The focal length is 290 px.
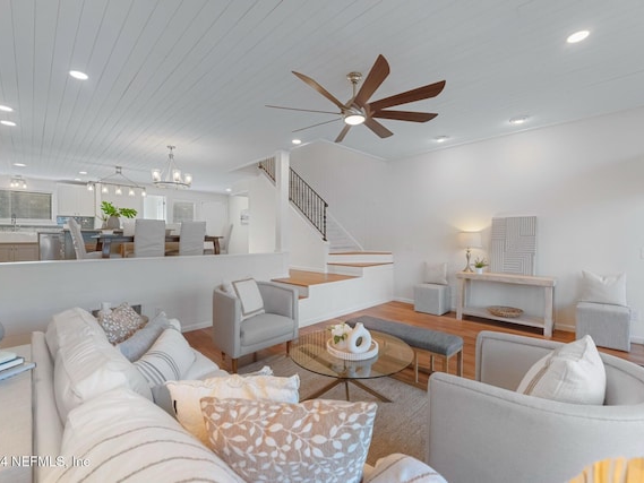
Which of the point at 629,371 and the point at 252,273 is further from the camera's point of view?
the point at 252,273

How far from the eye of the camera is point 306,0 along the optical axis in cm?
191

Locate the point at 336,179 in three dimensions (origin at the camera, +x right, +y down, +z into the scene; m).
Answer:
(0.38, -1.56, 7.30)

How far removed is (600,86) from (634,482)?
3836mm

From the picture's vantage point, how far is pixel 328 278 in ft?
16.4

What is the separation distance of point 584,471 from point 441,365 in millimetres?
2105

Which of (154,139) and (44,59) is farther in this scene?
(154,139)

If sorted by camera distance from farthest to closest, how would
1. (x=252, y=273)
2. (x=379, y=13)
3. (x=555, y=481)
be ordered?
(x=252, y=273)
(x=379, y=13)
(x=555, y=481)

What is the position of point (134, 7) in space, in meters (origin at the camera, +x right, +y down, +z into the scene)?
(-1.27, -1.59, 2.01)

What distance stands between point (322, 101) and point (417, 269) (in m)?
3.64

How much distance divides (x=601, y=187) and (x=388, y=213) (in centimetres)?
329

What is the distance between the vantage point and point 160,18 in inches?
83.4

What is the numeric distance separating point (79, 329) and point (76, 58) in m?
2.57

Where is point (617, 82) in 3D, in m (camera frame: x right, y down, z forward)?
(3.04, -1.64, 2.93)

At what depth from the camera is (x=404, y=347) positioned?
7.98 ft

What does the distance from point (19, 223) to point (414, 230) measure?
31.1 ft

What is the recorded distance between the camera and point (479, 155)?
15.8 ft

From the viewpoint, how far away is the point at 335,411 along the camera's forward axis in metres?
0.75

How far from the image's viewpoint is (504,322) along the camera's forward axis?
14.3ft

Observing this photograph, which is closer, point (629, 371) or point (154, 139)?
point (629, 371)

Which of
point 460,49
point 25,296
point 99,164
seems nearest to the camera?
point 460,49

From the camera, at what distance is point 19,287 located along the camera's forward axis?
9.90 feet

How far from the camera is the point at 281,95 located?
3220 mm
